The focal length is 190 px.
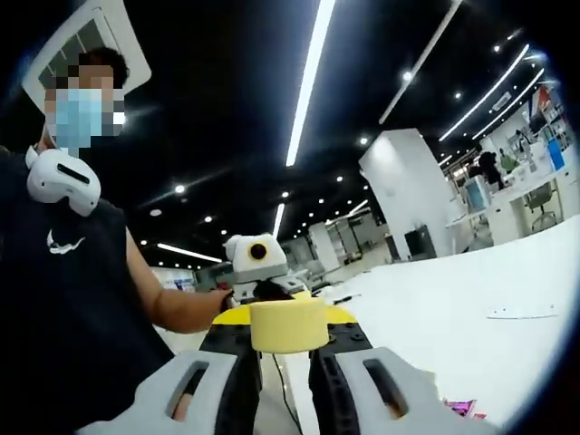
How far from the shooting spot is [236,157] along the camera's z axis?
8.757ft

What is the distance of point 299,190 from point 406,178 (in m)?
2.314

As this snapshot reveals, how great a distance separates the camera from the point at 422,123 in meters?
2.828

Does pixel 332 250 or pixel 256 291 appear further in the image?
pixel 332 250

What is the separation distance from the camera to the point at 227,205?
12.598ft

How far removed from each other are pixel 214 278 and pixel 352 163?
474.7cm

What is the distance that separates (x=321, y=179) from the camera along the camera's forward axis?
160.40 inches

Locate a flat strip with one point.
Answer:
(521, 313)

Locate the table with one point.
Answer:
(454, 318)

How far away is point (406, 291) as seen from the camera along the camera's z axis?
864 mm

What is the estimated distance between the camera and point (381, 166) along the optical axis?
305.3 centimetres

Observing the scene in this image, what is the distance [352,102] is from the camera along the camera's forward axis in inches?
86.92

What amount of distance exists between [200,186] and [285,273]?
10.314 ft

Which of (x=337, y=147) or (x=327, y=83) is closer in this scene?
(x=327, y=83)

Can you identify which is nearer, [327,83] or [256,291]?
[256,291]

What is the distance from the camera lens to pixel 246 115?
6.665 feet

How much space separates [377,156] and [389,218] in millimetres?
1179

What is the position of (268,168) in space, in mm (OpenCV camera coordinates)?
(-298, -912, 3168)

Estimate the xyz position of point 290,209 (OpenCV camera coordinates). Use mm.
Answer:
(109, -309, 4972)
